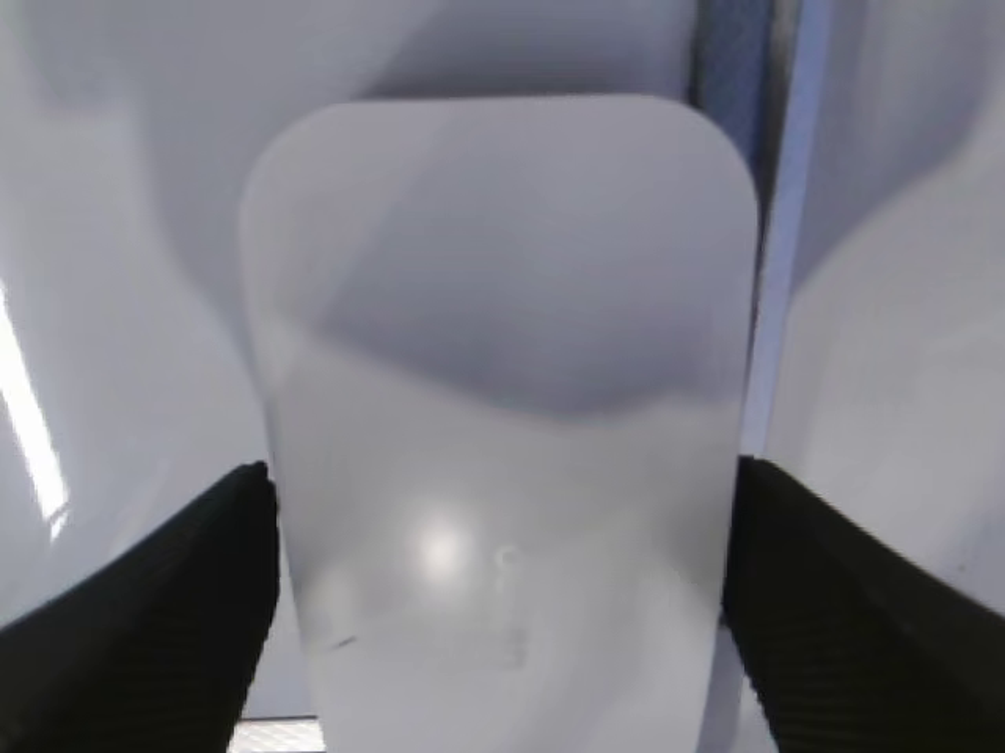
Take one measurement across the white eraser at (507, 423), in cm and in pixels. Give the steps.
True size ≈ 6.2 cm
Edge pixels: (269, 423), (738, 423)
Size in the image = 738 - 269 = 469 px
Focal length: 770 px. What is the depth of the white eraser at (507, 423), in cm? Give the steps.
Depth = focal length × true size / size in the image = 770 × 6.2 / 469 = 10.2 cm
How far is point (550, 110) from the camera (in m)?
0.088
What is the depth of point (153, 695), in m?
0.080
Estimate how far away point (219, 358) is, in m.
0.134
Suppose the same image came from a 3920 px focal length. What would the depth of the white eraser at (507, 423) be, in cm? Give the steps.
Depth = focal length × true size / size in the image = 3920 × 6.2 / 469 = 51.8 cm
